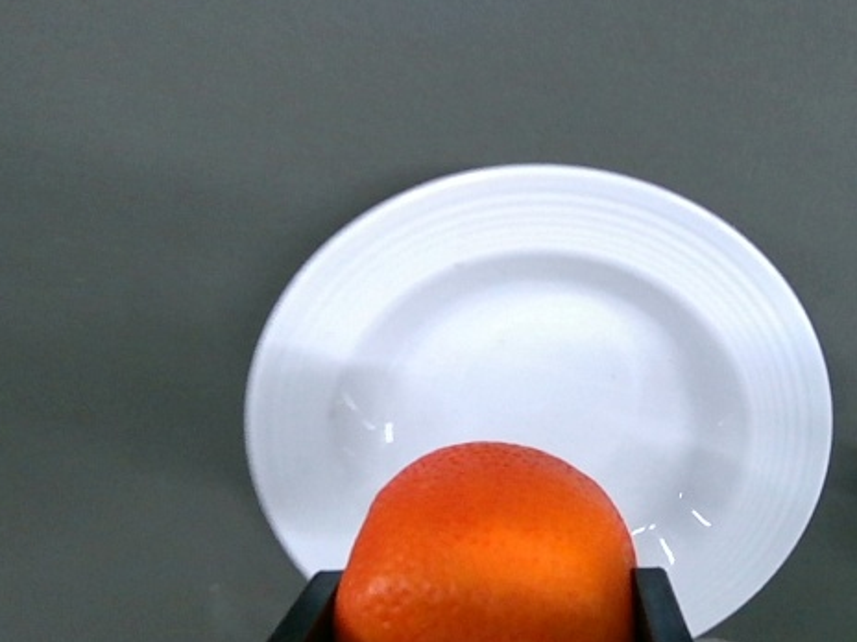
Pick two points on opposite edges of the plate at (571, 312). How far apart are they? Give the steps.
Physical size: about 20.9 cm
Edge pixels: (259, 342), (829, 429)
Size in the image = sqrt((829 - 259)^2 + (429 - 342)^2) = 577 px
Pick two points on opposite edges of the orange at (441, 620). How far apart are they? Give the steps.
Physical size: about 5.9 cm
Edge pixels: (337, 623), (632, 616)
Size in the image = sqrt((632 - 337)^2 + (623 - 616)^2) = 295 px
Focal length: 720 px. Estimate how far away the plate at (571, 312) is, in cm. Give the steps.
Depth = focal length * physical size / size in the image = 720 * 20.9 / 577 = 26.1 cm
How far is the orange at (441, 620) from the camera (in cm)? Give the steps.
Depth = focal length * physical size / size in the image = 720 * 5.9 / 295 = 14.4 cm
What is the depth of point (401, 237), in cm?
24.0
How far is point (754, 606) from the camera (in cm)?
33.8
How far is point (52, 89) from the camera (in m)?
0.250
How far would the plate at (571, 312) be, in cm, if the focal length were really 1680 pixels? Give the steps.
Depth = focal length * physical size / size in the image = 1680 * 20.9 / 577 = 60.9 cm
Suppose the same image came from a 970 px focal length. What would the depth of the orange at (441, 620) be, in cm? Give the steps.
Depth = focal length * physical size / size in the image = 970 * 5.9 / 295 = 19.4 cm
